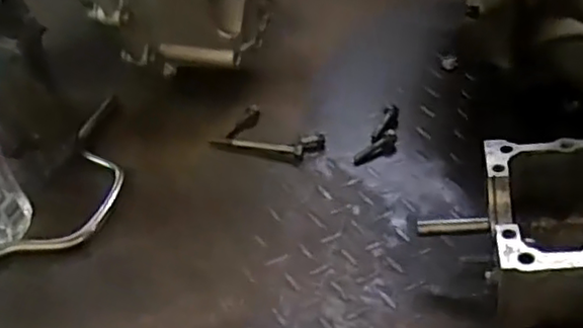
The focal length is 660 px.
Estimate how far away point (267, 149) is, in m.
0.67
